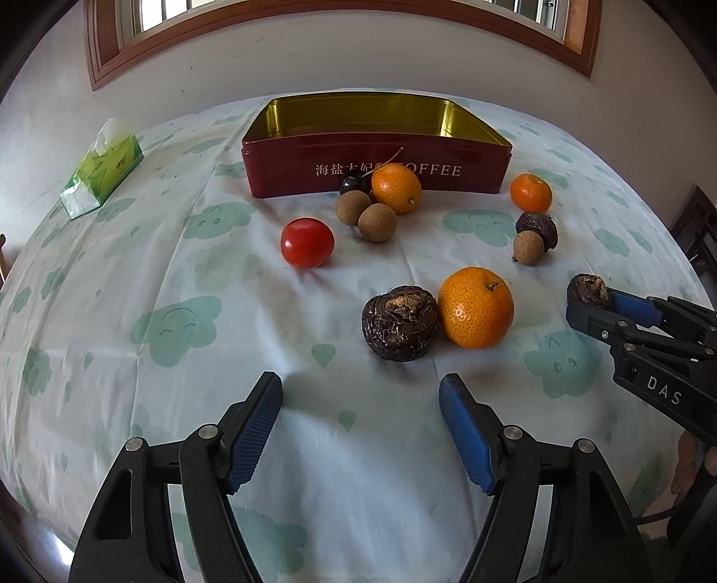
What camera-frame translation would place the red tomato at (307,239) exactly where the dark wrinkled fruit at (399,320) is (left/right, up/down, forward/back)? right: 1.8 inches, down: 1.7 inches, back: 1.0 inches
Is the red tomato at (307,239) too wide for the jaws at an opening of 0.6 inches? yep
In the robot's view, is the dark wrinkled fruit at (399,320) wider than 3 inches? nope
